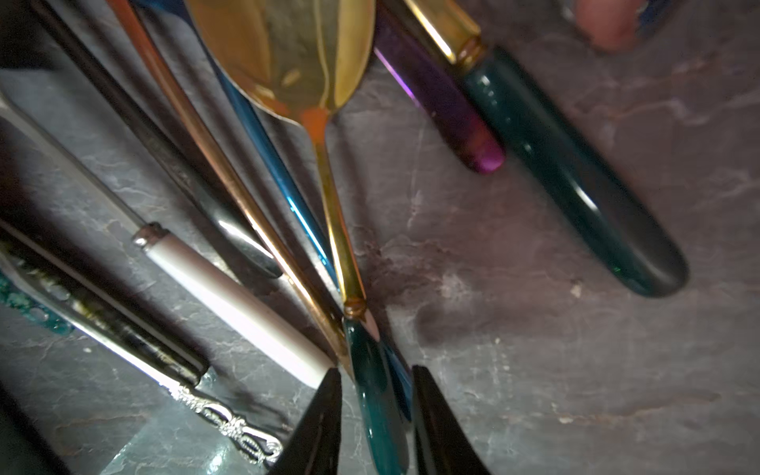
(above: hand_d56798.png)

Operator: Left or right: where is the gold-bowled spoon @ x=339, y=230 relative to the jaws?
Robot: Left.
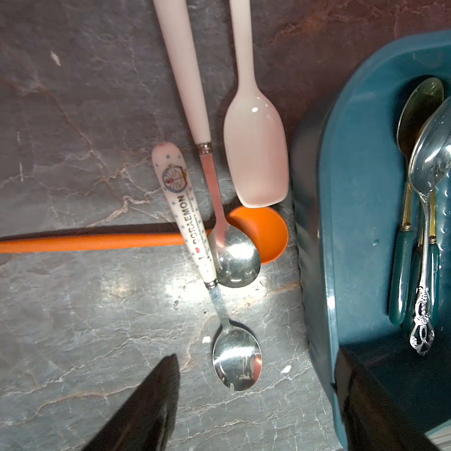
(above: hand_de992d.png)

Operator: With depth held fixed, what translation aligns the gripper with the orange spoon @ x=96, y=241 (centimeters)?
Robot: 9.4 cm to the left / 1.3 cm up.
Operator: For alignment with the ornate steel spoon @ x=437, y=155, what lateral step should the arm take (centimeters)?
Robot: 12.9 cm to the right.
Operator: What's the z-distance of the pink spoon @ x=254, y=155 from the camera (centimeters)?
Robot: Approximately 15.1 cm.
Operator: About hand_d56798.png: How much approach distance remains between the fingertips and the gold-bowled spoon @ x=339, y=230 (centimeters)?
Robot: Approximately 0.8 cm.
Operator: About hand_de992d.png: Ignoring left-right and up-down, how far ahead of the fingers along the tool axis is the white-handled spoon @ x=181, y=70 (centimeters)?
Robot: Approximately 8.9 cm.
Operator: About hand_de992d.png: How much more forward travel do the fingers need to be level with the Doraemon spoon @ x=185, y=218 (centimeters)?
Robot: Approximately 6.4 cm.
